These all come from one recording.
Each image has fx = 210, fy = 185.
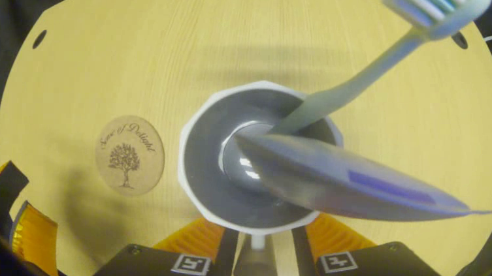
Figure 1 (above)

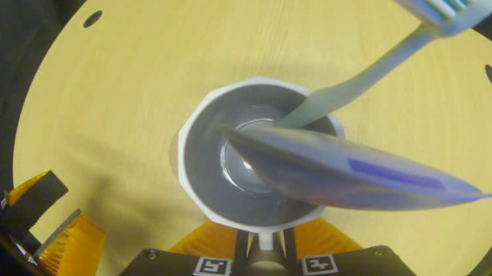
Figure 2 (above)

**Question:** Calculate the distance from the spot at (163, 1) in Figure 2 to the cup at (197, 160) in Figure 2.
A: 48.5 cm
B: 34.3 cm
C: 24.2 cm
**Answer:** B

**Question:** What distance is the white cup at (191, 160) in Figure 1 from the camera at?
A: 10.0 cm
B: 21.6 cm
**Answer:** A

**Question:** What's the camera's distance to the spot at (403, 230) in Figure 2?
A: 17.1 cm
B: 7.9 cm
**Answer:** A

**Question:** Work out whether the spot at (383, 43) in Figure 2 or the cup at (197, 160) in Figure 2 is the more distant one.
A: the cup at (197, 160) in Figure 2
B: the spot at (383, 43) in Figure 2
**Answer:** B

